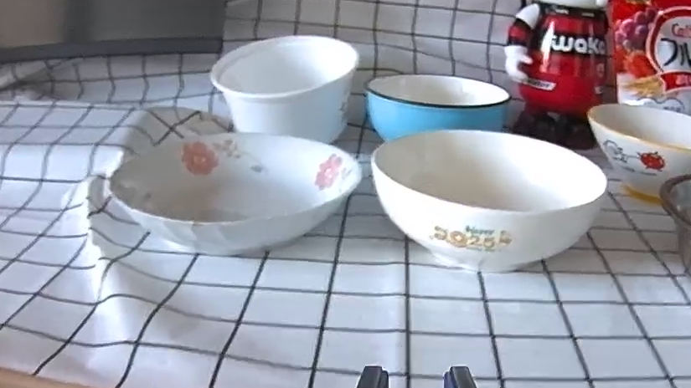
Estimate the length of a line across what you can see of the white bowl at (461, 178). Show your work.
Physical size: about 14.2 cm
Edge pixels: (378, 195), (599, 207)
Apparent size = sqrt((599 - 378)^2 + (207 - 195)^2) = 221 px
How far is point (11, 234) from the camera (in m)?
0.416
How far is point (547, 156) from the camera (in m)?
0.483
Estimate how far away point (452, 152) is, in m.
0.492
